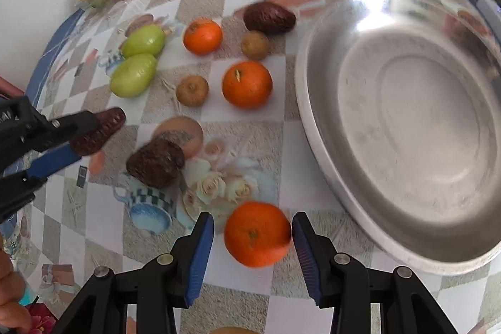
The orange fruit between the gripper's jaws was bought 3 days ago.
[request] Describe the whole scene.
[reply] A gripper with black and blue jaws is positioned around an orange fruit on a table with a checked, patterned cloth. Other items are spread out beyond it, including two more orange fruits, two green fruits, small round brown items and dark, wrinkled brown ones. A large silver-coloured dish takes up the right side.
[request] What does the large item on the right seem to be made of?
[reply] Shiny metal
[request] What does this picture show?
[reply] It shows a gripper reaching for an orange fruit on a patterned tablecloth, with other fruit and a big silver-coloured dish nearby.
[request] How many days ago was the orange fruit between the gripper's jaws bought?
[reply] It was bought 3 days ago.
[request] will need to grip the orange at pixel [257, 234], how wide is it
(Unit: inches) Leave out the unit.
[reply] 1.4
